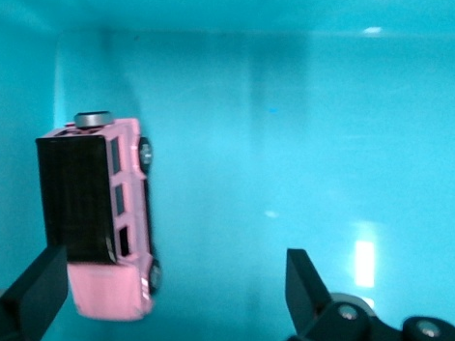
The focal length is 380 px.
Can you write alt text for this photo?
A toy vehicle in pink and black lies on its side in a shiny blue bin, with dark gripper fingers at the bottom of the view.

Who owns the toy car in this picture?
I can't tell from the photo who owns the toy car.

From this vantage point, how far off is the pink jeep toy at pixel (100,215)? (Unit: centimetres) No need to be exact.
Approx. 20 centimeters

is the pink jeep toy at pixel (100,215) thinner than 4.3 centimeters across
No

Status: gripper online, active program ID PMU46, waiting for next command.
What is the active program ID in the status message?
The active program ID is PMU46.

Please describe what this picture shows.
It shows a pink toy car with a black roof near the left side of a glossy blue container, with black gripper parts reaching in from the lower edge.

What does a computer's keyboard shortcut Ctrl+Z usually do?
Undoes the last action

